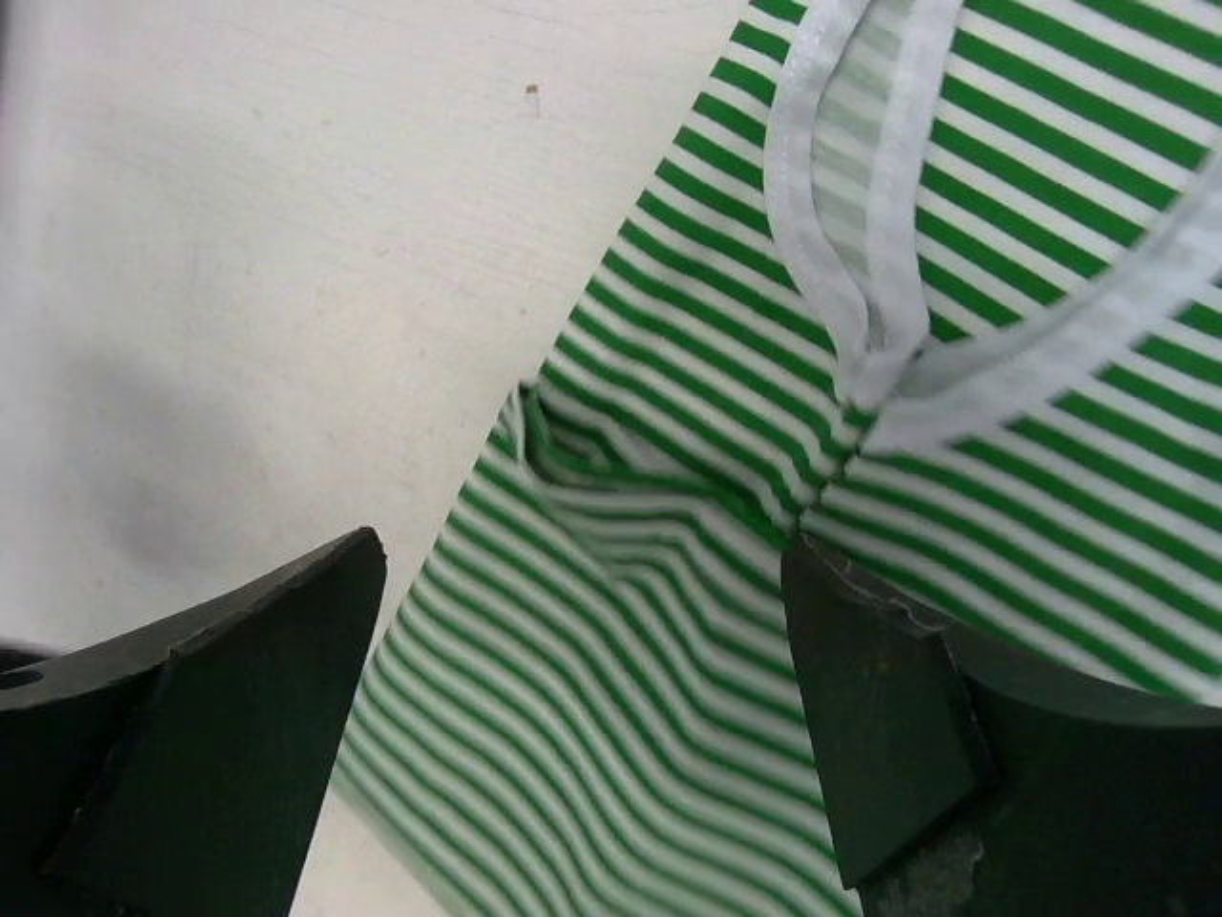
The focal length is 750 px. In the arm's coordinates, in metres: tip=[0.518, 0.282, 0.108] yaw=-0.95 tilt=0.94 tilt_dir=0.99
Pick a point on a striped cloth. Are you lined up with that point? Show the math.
Striped cloth: pixel (787, 358)
Spot straight below the gripper: (710, 519)
Gap right in the image: about 0.022 m
Gap up in the image: about 0.047 m
Image right, in the arm's axes = (cos(yaw), sin(yaw)) = (cos(-0.95), sin(-0.95)) = (0.582, -0.813)
Image up, in the arm's axes = (-sin(yaw), cos(yaw)) = (0.813, 0.582)
Move = gap right * image right + gap up * image up = 0.022 * (0.582, -0.813) + 0.047 * (0.813, 0.582) = (0.051, 0.009) m
New position = tip + move = (0.518, 0.282) + (0.051, 0.009) = (0.569, 0.291) m
Length of the move = sqrt(0.051^2 + 0.009^2) = 0.052 m
Lined up (within 0.02 m)? 0.052 >= 0.02, so no
